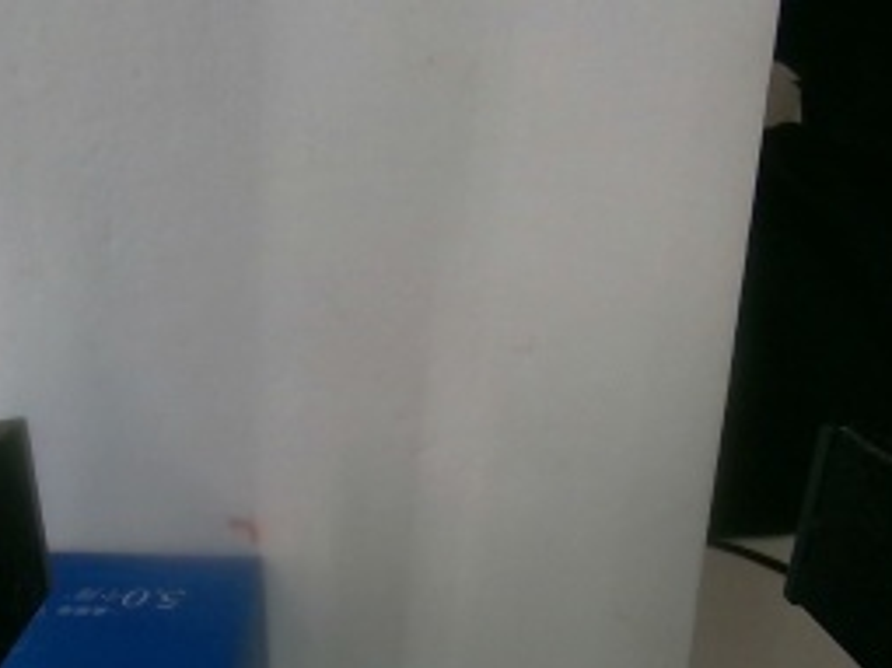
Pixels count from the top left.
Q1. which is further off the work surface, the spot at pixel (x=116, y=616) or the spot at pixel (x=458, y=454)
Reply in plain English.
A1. The spot at pixel (x=116, y=616) is higher.

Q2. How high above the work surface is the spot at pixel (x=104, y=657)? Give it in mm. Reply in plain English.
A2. Its height is 57 millimeters.

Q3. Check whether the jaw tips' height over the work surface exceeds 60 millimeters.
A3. Yes.

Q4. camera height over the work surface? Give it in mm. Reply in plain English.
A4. The camera is at 218 millimeters.

